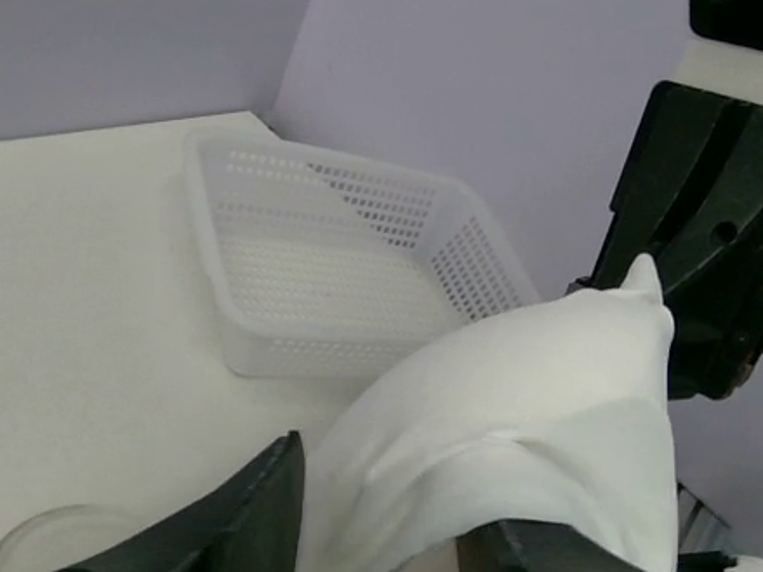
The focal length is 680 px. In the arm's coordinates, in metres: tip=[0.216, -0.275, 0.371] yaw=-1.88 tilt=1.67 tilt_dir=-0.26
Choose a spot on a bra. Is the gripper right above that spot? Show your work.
Bra: pixel (529, 402)
Where the gripper would land: (377, 452)
Error right in the picture ≈ 0.024 m
Error up in the picture ≈ 0.003 m
Picture right, in the arm's axes = (cos(yaw), sin(yaw)) = (cos(-1.88), sin(-1.88)) = (-0.304, -0.953)
Picture up, in the arm's axes = (-sin(yaw), cos(yaw)) = (0.953, -0.304)
Move = error right × picture right + error up × picture up = 0.024 × (-0.304, -0.953) + 0.003 × (0.953, -0.304) = (-0.004, -0.024) m
Target = tip + move = (0.216, -0.275) + (-0.004, -0.024) = (0.212, -0.299) m
Length of the move = √((-0.004)² + (-0.024)²) = 0.024 m
Lined up (within 0.02 m)? 0.024 ≥ 0.02, so no
